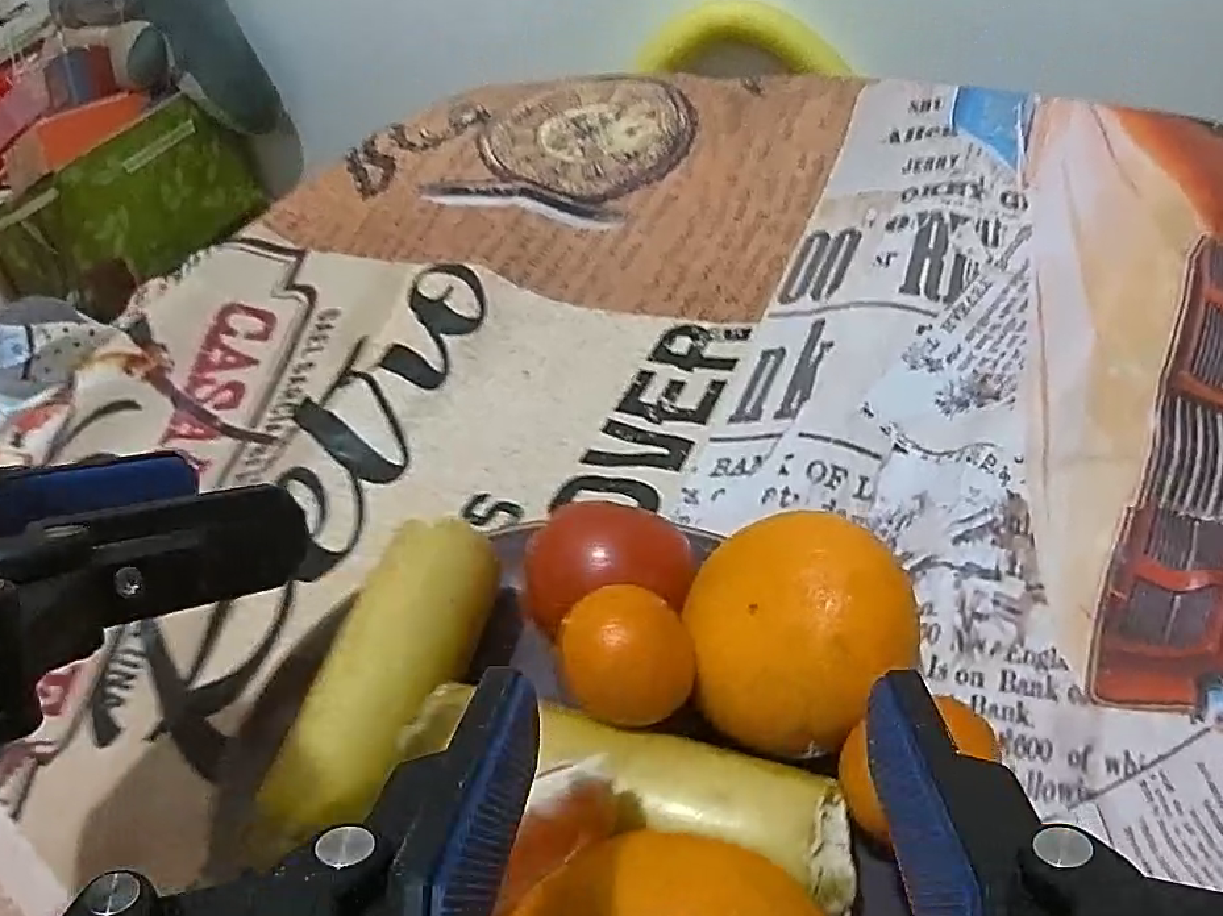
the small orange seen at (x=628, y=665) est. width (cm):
3
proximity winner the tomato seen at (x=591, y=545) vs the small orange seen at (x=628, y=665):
small orange
